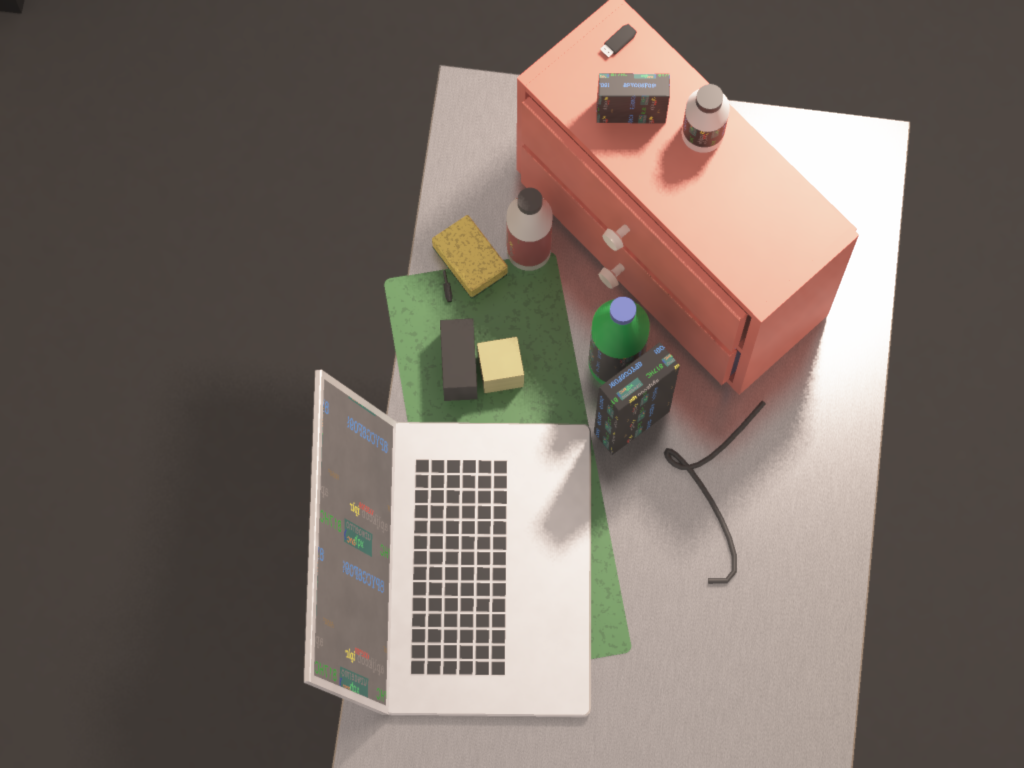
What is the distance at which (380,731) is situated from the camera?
2.86 meters

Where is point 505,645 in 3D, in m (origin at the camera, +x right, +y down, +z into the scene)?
(-0.008, 0.310, 2.882)

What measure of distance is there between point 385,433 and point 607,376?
0.914 ft

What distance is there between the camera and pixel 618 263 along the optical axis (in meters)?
2.96

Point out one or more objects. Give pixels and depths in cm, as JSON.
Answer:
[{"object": "laptop", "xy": [448, 563], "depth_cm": 291.0}, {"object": "sponge", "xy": [469, 256], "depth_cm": 300.8}]

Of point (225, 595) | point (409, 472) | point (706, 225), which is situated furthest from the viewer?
point (225, 595)

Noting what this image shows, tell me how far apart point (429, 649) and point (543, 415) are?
1.063 feet

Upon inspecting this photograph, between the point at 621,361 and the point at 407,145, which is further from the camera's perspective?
the point at 407,145

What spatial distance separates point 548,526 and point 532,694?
0.20m

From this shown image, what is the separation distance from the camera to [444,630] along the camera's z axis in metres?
2.89

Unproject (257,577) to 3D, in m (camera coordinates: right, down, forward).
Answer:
(-0.397, 0.302, 3.786)

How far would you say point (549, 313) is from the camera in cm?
301.9

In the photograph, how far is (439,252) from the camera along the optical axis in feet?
9.92

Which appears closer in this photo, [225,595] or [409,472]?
[409,472]

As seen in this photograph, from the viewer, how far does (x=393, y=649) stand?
113.39 inches

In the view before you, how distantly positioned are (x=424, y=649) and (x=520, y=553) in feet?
0.54

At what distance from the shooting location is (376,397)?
387.4 centimetres

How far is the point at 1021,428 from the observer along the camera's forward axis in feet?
12.66
